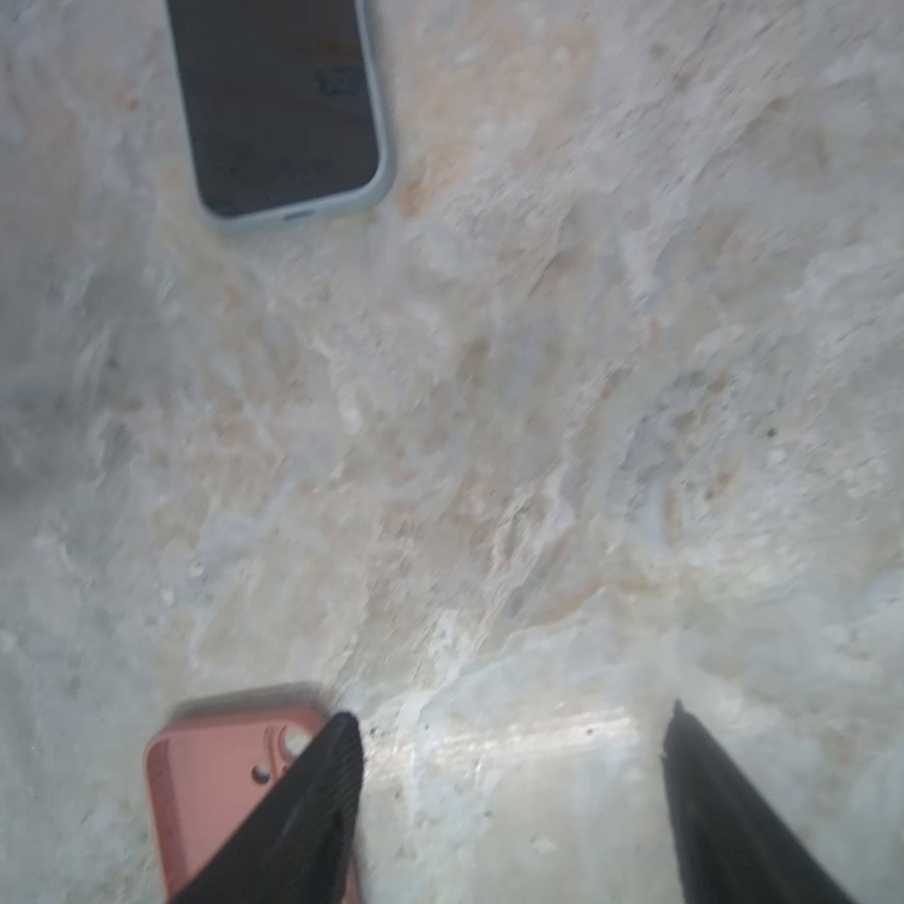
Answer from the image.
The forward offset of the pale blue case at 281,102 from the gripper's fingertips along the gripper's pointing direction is 157 millimetres.
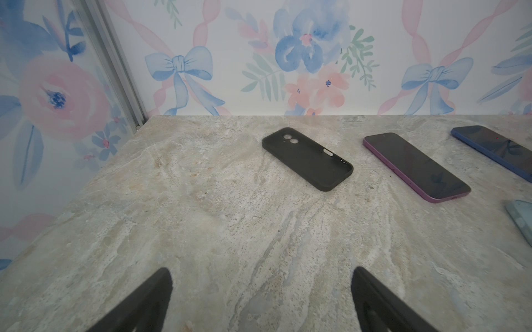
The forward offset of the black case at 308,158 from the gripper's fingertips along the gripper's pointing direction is 221 millimetres.
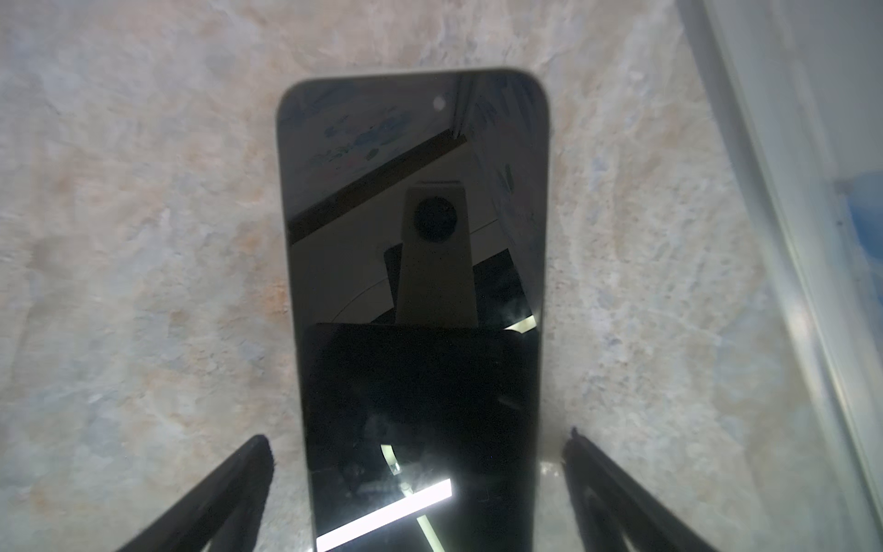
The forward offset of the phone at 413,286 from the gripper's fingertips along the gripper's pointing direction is 21 millimetres.
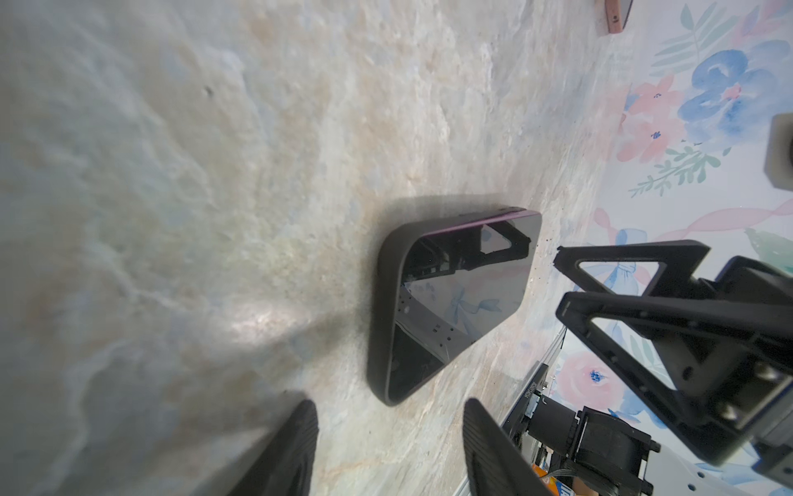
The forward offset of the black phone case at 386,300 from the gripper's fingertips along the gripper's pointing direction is 24 millimetres.
